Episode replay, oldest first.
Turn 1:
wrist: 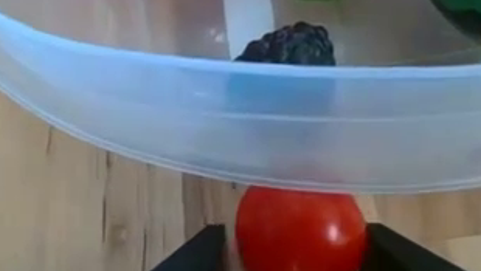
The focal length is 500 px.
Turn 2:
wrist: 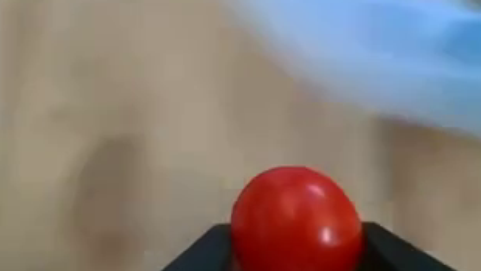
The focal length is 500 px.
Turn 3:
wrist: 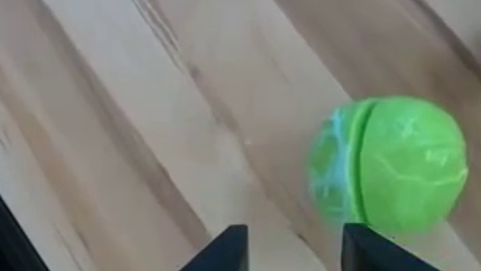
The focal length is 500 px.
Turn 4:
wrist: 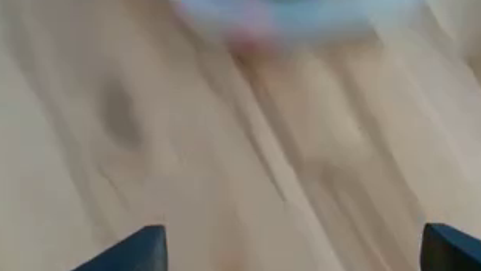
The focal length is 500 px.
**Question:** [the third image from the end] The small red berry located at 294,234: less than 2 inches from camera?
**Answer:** No

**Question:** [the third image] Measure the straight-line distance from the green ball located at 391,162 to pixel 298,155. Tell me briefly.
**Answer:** I'd say 2.4 inches.

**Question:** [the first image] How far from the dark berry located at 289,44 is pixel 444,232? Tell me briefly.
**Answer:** About 2.2 inches, straight-line.

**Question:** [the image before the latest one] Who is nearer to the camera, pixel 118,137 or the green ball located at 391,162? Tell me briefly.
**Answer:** It's the green ball located at 391,162.

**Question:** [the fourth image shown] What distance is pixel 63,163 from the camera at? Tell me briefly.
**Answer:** That's 8.8 inches.

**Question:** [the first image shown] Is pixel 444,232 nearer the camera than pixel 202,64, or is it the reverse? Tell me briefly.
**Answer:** Pretty sure it's pixel 202,64.

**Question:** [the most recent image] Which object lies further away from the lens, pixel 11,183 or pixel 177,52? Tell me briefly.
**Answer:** Pixel 177,52 lies farther out.

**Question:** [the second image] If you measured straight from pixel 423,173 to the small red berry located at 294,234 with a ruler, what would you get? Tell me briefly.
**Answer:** It's about 1.7 inches.

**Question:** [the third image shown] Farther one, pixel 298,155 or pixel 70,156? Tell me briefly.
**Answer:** Probably pixel 70,156.

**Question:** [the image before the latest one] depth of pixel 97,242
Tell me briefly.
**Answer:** Roughly 10.0 inches from the viewpoint.

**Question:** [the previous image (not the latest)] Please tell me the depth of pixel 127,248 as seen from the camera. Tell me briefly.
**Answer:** Looks like 9.7 inches.

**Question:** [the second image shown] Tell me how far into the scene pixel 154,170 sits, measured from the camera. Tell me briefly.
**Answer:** Roughly 4.8 inches from the viewpoint.

